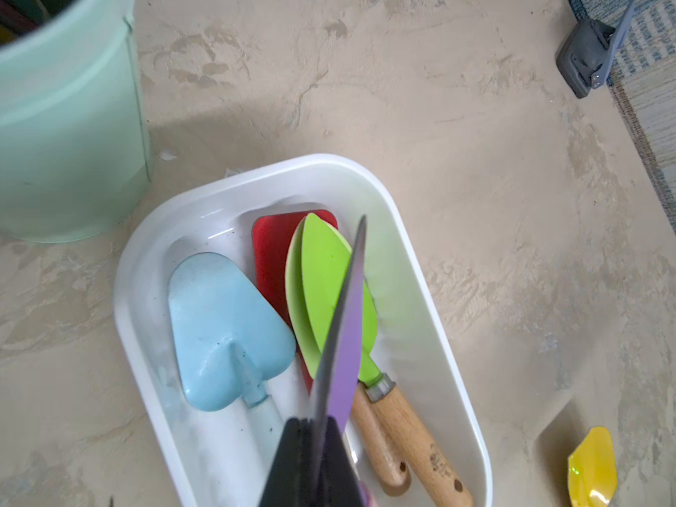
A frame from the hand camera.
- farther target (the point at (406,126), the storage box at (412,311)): point at (406,126)
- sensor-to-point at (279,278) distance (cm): 22
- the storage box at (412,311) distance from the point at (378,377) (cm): 5
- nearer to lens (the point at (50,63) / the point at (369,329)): point at (50,63)
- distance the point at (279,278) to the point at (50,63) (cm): 16
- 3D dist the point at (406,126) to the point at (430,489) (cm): 27
